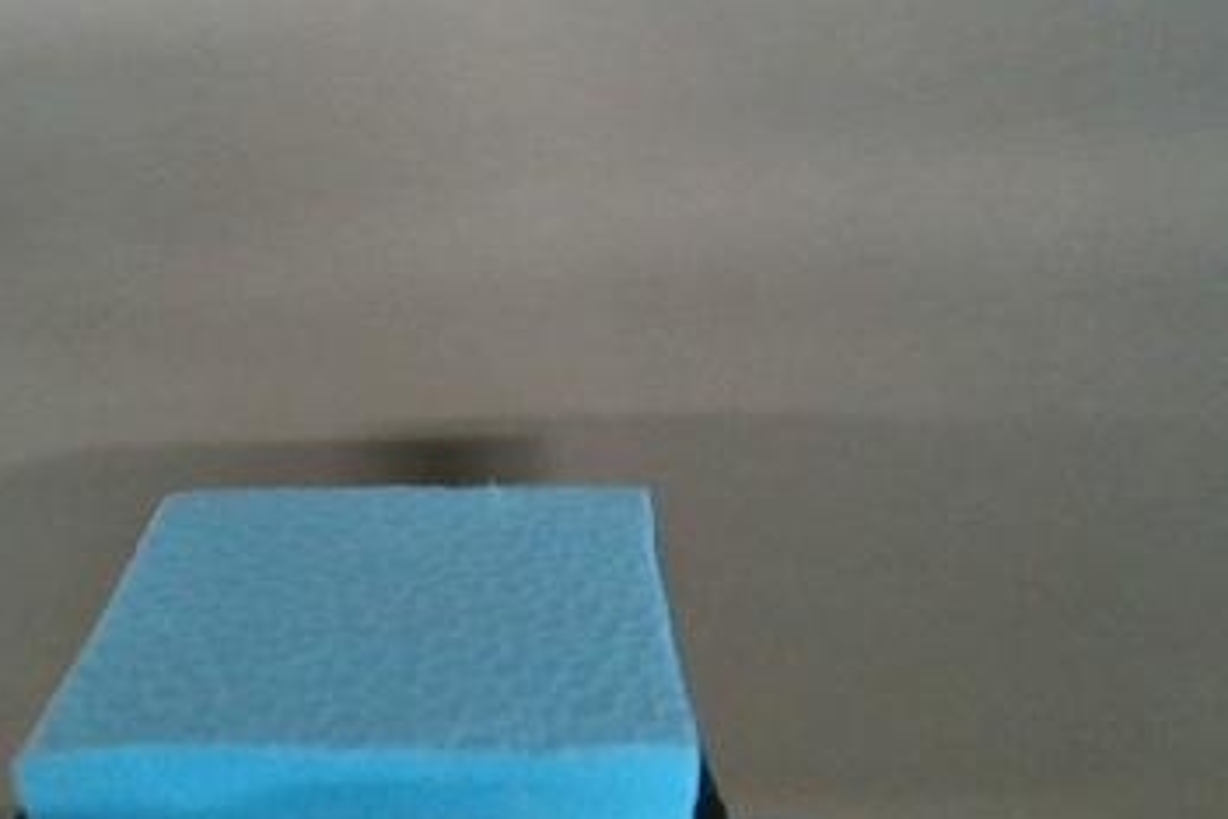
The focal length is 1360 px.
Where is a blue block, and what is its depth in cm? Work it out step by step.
Position in the image: (358, 771)
Opposite edges: (22, 799), (694, 799)
Size in the image = 694 − 22 = 672 px
Actual size ≈ 5.6 cm
Depth = focal length × actual size ÷ size in the image = 1360 × 5.6 ÷ 672 = 11.3 cm
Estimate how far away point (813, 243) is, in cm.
18.2
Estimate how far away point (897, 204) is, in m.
0.181
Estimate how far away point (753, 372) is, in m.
0.188
